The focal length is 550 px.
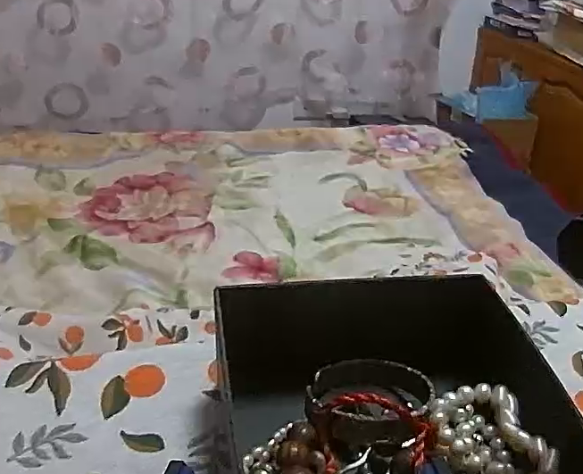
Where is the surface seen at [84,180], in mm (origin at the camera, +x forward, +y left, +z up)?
(1113, 438, 131)

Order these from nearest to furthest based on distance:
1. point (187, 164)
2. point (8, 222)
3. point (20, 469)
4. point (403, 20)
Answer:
point (20, 469) < point (8, 222) < point (187, 164) < point (403, 20)

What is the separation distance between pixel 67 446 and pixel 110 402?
0.107ft

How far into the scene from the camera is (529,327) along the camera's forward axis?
31.4 centimetres

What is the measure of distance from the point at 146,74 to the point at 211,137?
752mm

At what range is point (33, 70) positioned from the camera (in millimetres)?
1751

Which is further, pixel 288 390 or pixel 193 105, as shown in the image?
pixel 193 105

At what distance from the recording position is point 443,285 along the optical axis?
9.82 inches

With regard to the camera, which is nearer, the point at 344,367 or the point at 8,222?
the point at 344,367

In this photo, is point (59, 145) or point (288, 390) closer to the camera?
point (288, 390)

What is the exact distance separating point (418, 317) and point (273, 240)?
68.2 centimetres

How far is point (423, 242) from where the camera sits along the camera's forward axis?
3.106 feet

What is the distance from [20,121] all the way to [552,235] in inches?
69.27

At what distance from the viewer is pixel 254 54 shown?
1960mm

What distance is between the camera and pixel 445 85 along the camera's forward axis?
2.222 metres

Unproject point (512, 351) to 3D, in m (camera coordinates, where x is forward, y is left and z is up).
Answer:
(0.225, -0.098, -0.048)

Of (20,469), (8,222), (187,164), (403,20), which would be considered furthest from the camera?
(403,20)

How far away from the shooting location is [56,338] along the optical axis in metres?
0.563

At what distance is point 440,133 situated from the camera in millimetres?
1429

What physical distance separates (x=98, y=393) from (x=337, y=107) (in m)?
1.995

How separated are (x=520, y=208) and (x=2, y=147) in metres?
1.160

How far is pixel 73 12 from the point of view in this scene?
1695 millimetres

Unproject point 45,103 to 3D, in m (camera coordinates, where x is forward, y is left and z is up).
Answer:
(1.819, 0.879, 0.513)
